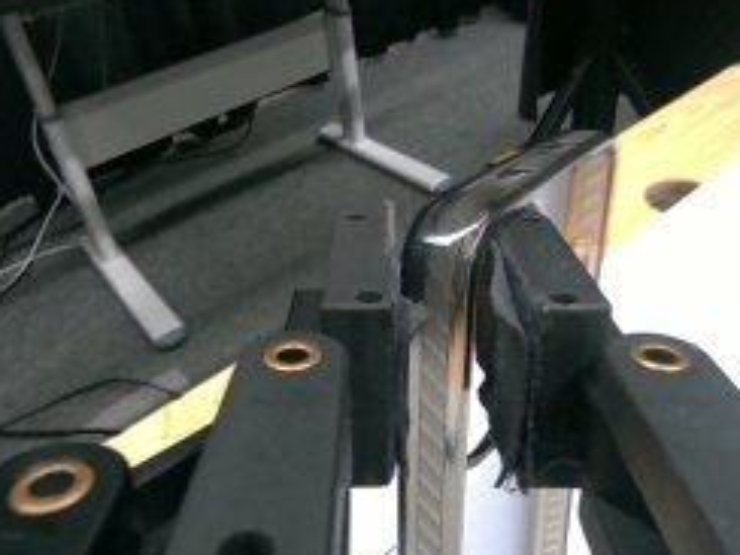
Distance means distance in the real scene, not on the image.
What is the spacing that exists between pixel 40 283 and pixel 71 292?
0.104 meters

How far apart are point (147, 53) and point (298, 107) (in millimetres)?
601

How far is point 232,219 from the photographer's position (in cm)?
173.6

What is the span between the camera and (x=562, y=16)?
1410 mm

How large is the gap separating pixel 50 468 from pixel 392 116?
2.037 m

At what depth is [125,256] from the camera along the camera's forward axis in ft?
5.220

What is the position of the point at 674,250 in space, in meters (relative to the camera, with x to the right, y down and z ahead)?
(0.174, -0.016, 0.369)

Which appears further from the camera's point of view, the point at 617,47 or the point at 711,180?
the point at 617,47

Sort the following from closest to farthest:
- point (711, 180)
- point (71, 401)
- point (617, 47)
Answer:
point (711, 180)
point (71, 401)
point (617, 47)

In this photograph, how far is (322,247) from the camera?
1.595m

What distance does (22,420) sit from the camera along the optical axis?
1273 millimetres

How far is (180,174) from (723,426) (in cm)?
201.9

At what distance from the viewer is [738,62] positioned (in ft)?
4.154

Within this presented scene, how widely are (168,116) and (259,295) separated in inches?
19.43

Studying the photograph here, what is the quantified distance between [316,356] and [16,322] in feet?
5.357

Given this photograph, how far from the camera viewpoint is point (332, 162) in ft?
6.297

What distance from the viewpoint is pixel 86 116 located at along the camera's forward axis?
1.453 meters

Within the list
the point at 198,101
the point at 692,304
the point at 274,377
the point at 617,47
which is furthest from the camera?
the point at 198,101

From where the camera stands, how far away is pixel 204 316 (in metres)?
1.444

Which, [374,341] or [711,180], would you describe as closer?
[374,341]

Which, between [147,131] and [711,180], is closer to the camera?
[711,180]

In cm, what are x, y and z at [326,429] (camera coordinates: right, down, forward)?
(-0.4, 1.5, 6.4)

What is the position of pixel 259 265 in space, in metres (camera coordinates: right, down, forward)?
(-0.259, -0.028, 1.564)
